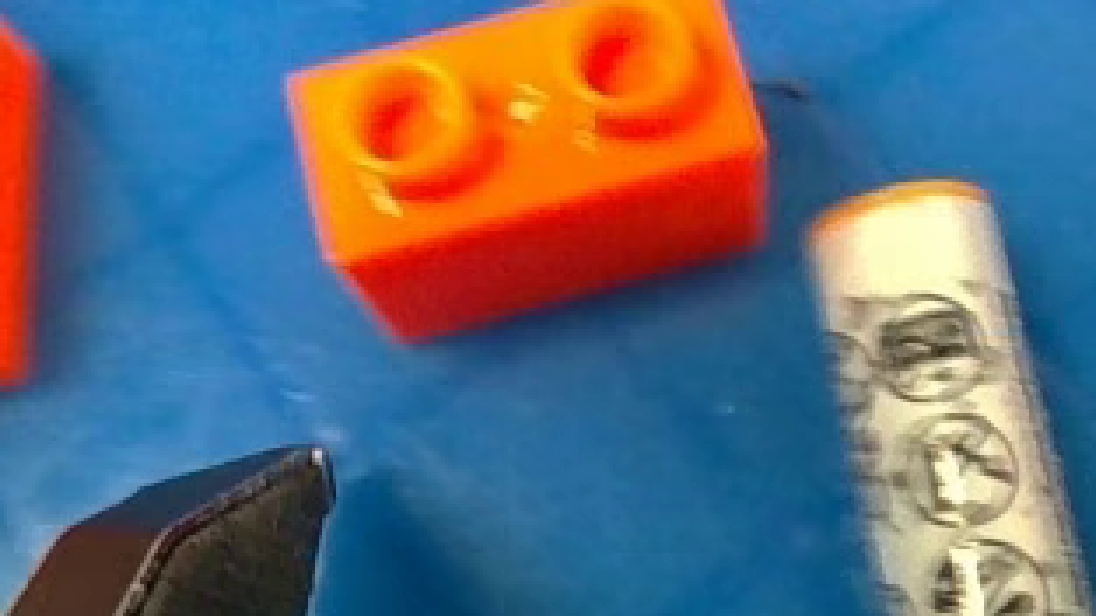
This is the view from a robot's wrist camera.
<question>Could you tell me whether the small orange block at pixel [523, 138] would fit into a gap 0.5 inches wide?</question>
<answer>No.</answer>
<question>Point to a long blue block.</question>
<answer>I don't see the long blue block anywhere in the frame.</answer>
